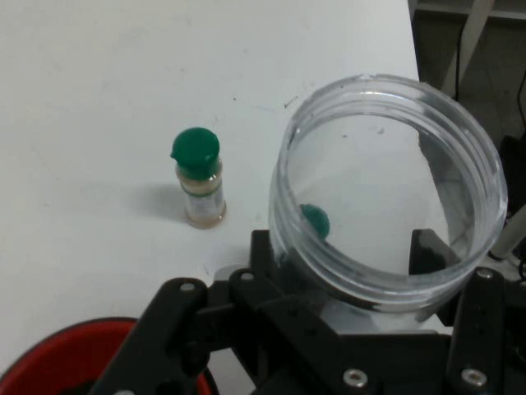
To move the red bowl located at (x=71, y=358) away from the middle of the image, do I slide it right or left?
Left
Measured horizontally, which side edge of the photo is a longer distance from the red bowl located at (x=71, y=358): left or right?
Right
